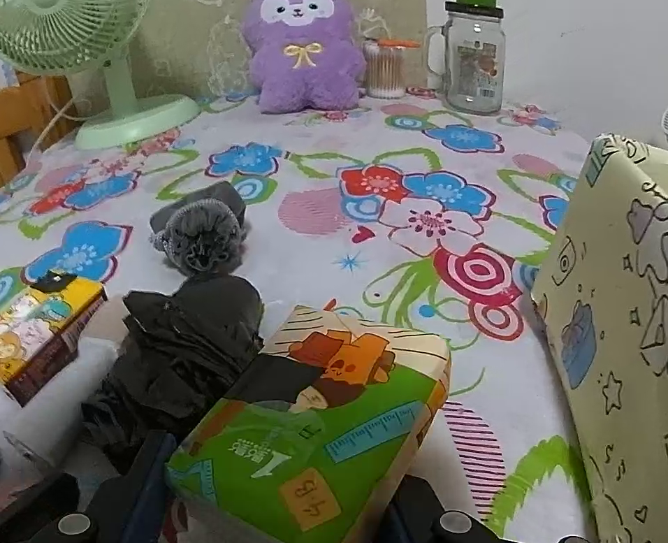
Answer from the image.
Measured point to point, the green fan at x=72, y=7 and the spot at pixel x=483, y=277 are 44.5 cm apart.
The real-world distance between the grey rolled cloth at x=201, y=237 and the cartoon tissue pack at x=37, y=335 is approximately 9.9 cm.
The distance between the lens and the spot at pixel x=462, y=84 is 47.9 cm.
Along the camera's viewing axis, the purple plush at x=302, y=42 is 46.0 cm out.
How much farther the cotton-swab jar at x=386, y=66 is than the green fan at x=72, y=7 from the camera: 20.0 cm.
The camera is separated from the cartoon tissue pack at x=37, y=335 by 16.5 cm.
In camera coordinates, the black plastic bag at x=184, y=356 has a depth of 14.1 cm.
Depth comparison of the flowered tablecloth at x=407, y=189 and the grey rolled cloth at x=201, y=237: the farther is the flowered tablecloth.
